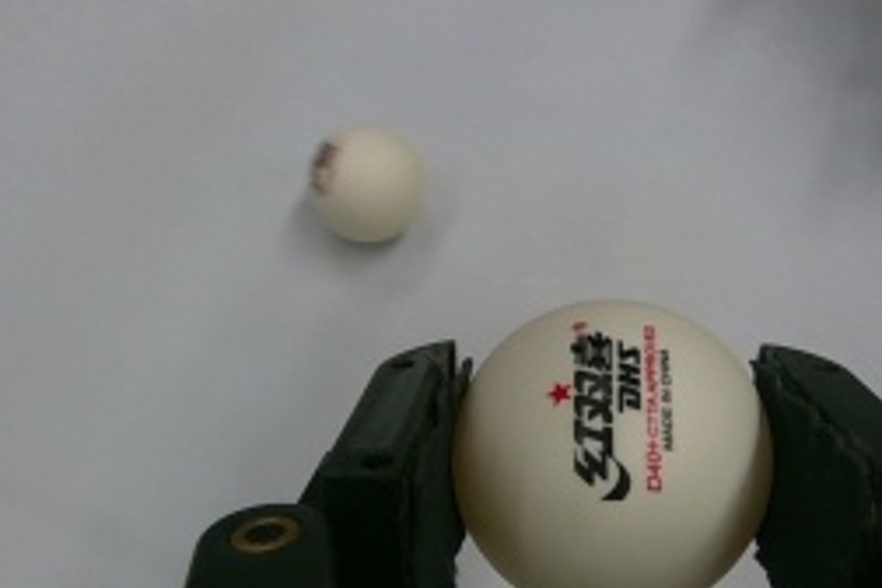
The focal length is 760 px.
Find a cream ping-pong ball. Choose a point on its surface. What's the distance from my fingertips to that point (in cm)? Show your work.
Where the fingertips would meet: at (600, 432), depth ≈ 11.4 cm
Cream ping-pong ball: at (610, 435), depth ≈ 7.3 cm
Forward = object depth − fingertip depth = 7.3 − 11.4 = -4.1 cm
Right of the fingertips ≈ -0.2 cm
Down from the fingertips ≈ -0.2 cm
Total distance = √(forward² + right² + down²) = √((-4.1)² + (-0.2)² + (-0.2)²) = 4.1 cm
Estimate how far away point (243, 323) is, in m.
0.27
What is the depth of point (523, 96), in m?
0.31
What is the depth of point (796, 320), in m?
0.28
